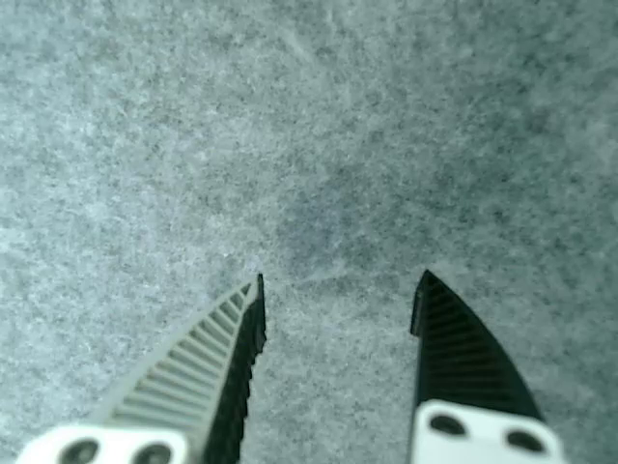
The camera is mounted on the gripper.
* **the surface at (88, 217) z distance from camera:** 13.9 cm
* **the surface at (317, 391) depth (from camera):** 15.6 cm
* **relative depth the surface at (107, 338) wrt the surface at (462, 121):** 2.2 cm
* **depth at the surface at (184, 64):** 12.6 cm
* **camera range to the surface at (113, 216):** 13.9 cm
